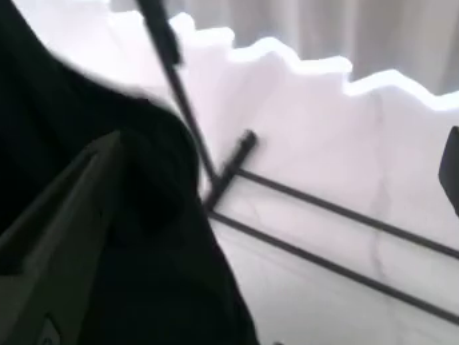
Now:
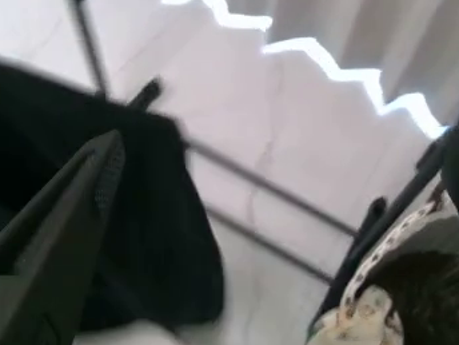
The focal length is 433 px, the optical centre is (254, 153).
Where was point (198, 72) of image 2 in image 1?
[288, 120]
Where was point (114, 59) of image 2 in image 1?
[201, 121]
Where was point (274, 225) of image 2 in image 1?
[405, 277]
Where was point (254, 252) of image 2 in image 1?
[388, 311]
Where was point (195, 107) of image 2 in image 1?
[293, 156]
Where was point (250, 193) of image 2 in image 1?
[372, 240]
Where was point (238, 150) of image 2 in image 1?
[347, 197]
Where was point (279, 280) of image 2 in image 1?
[425, 342]
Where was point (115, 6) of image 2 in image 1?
[194, 68]
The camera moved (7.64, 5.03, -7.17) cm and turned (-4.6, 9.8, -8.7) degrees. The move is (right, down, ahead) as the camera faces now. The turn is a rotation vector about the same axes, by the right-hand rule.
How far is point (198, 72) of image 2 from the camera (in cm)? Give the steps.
In image 1: (288, 120)
Lens distortion: small
Without the rotation = (288, 120) rotated by (4.6, -9.8, 8.7) degrees = (221, 85)
Disparity in x = 221 - 198 = 23 px
Pixels from centre = 221 - 254 = -33 px
Depth = (focal length * move right - pixels from centre * move ahead) / disparity = (433 * 7.64 - (-33) * (-7.17)) / 23 = (3308.12 - 236.61) / 23 = 3071.51 / 23 = 133.5 cm
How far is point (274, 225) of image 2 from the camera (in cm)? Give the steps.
In image 1: (405, 277)
Lens distortion: small
Without the rotation = (405, 277) rotated by (4.6, -9.8, 8.7) degrees = (308, 251)
Disparity in x = 308 - 274 = 34 px
Pixels from centre = 308 - 254 = 54 px
Depth = (focal length * move right - pixels from centre * move ahead) / disparity = (433 * 7.64 - 54 * (-7.17)) / 34 = (3308.12 - (-387.18)) / 34 = 3695.3 / 34 = 108.7 cm
